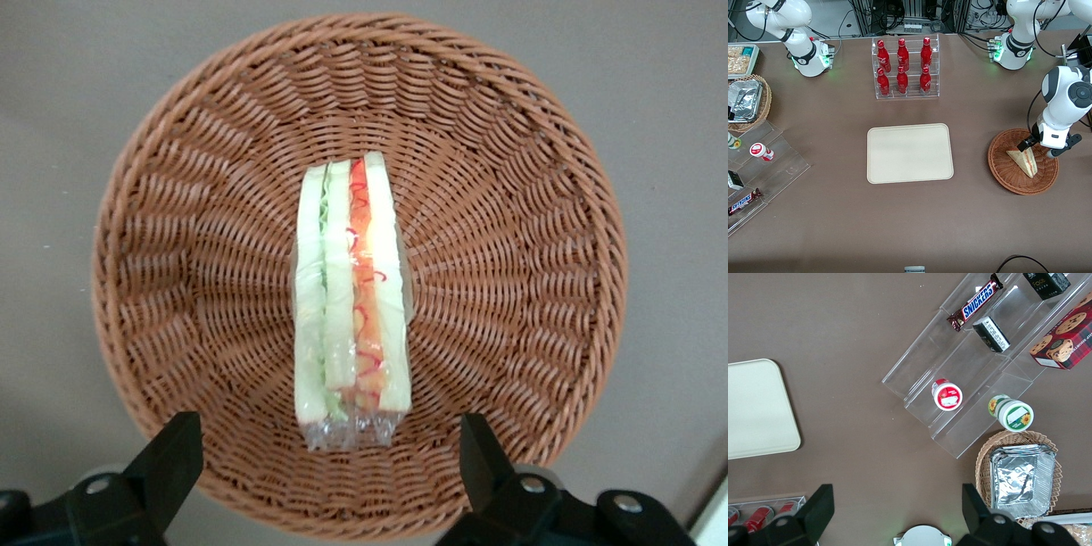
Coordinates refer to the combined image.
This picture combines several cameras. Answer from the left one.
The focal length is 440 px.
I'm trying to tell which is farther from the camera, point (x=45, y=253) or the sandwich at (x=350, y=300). point (x=45, y=253)
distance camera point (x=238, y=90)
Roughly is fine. 0.24 meters
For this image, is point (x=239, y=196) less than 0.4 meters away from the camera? yep
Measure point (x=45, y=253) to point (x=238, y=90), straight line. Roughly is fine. 0.18 meters
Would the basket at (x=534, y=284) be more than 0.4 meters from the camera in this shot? nope
